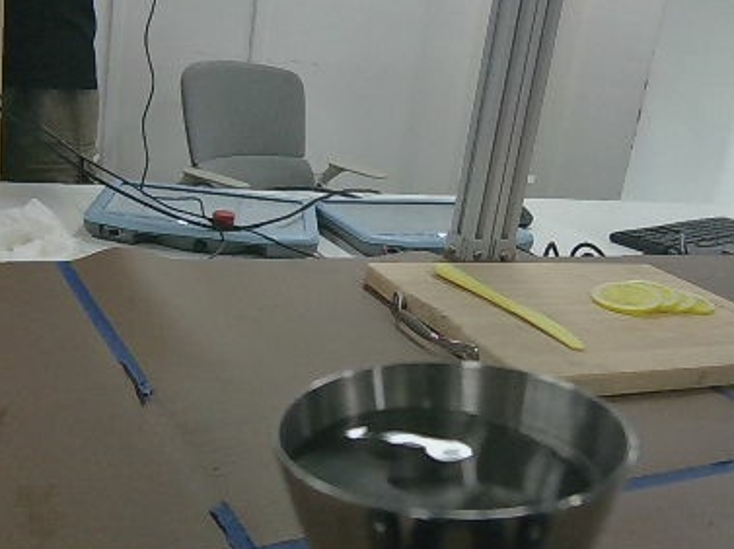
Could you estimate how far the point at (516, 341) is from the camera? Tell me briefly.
I'd say 63.9 centimetres.
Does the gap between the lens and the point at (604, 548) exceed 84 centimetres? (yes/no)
No.
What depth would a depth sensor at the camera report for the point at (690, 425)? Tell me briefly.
58.8 centimetres from the camera.
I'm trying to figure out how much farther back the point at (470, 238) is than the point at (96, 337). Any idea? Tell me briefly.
The gap is 27.6 centimetres.
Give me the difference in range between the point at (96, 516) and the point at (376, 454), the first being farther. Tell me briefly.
Just about 19.0 centimetres.
